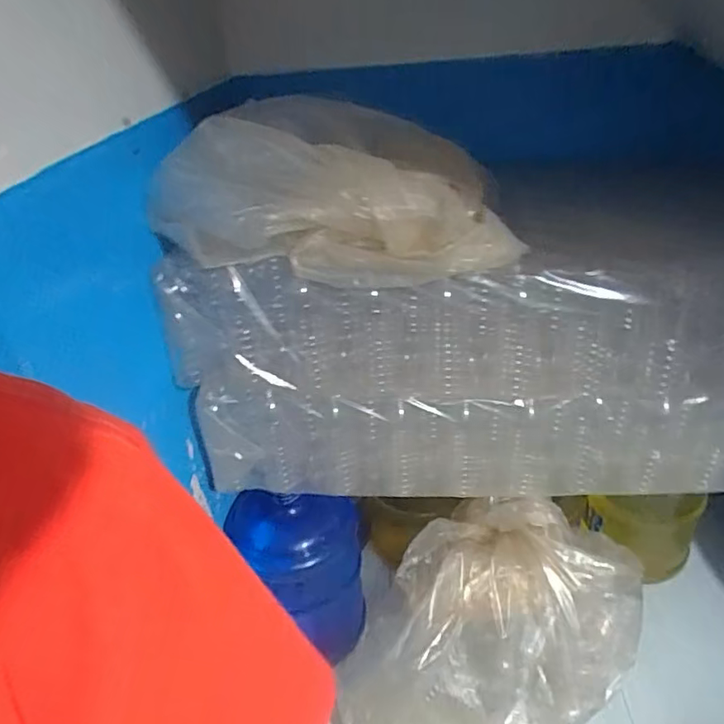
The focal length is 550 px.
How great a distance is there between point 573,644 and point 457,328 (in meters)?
0.639

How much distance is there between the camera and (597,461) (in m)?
0.950

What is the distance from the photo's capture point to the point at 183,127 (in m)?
0.750

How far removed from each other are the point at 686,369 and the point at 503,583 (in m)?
0.477

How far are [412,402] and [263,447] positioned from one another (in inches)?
10.57

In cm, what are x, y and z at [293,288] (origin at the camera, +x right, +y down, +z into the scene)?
(-10.0, -10.7, 80.4)

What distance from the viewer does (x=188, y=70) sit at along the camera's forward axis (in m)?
1.224

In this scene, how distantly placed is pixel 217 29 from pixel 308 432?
82.1cm

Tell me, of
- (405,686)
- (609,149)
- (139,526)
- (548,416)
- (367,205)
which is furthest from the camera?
(609,149)

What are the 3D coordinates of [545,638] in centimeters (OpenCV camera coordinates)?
(34.4, 51.7, 102.6)

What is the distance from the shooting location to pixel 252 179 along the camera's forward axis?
2.419 feet

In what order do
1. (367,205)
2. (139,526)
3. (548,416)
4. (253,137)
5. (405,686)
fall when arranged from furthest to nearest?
1. (405,686)
2. (548,416)
3. (253,137)
4. (367,205)
5. (139,526)

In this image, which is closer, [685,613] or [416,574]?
[416,574]

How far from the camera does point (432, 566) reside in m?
1.003

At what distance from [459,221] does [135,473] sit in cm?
57.7

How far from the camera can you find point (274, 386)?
0.865 m

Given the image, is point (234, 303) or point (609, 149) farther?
point (609, 149)

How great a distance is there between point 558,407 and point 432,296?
0.282 metres

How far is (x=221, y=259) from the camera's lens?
0.784 m

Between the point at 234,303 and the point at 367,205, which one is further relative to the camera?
the point at 234,303

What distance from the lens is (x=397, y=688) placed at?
1.001 meters

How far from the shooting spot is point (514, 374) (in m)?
0.860

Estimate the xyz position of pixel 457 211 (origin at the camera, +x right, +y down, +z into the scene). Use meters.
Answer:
(0.122, -0.193, 0.702)
